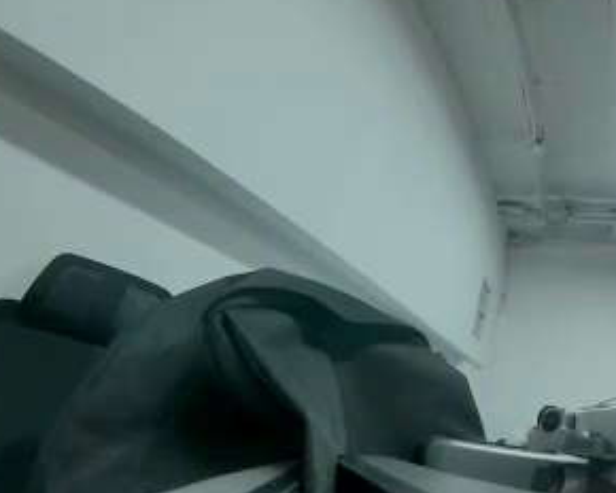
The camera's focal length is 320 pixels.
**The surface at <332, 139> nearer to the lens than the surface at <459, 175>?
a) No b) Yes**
b) Yes

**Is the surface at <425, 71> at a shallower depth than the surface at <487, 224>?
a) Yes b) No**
a) Yes

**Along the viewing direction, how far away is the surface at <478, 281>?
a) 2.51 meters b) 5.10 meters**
a) 2.51 meters

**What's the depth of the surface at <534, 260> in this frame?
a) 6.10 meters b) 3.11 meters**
b) 3.11 meters

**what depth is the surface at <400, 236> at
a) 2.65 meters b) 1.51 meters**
b) 1.51 meters

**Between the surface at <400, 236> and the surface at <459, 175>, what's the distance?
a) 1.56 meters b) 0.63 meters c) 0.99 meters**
c) 0.99 meters

